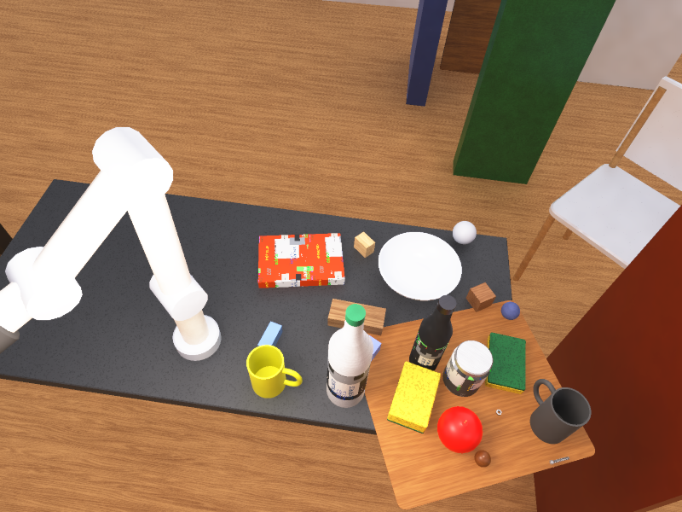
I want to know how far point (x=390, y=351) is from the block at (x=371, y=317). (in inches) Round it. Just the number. 3
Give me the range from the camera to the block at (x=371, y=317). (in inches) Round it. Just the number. 41
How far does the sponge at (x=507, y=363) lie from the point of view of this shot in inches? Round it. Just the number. 39
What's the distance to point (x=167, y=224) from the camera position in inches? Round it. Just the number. 28
